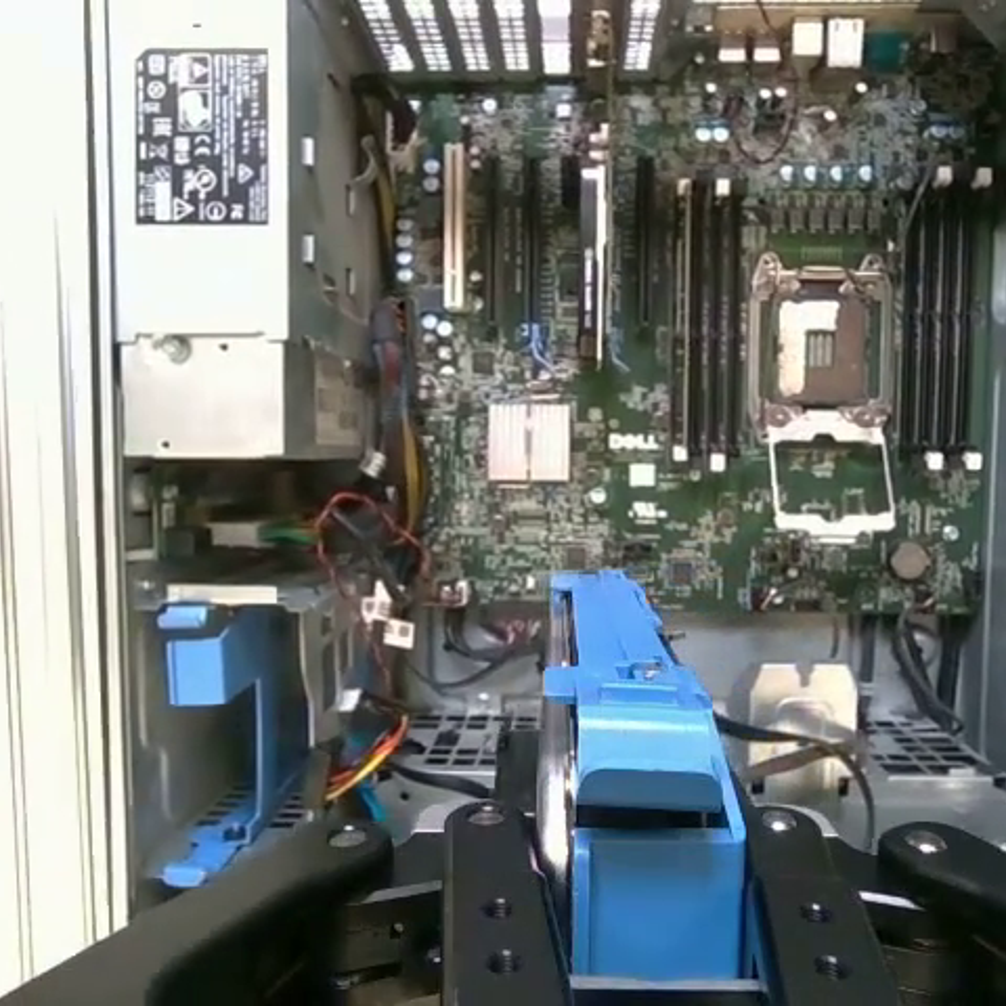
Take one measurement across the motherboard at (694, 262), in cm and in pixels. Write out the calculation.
Physical span ≈ 29.6 cm
Opposite edges: (693, 61), (698, 610)
Span in pixels = √((698 - 693)² + (610 - 61)²) = 549 px
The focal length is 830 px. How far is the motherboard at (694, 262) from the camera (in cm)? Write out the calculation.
Distance = focal length · physical span / span in pixels = 830 · 29.6 / 549 = 44.8 cm
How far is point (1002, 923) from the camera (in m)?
0.091
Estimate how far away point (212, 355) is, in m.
0.313
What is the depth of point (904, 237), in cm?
44.4
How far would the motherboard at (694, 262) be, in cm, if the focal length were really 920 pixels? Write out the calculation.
Distance = focal length · physical span / span in pixels = 920 · 29.6 / 549 = 49.6 cm
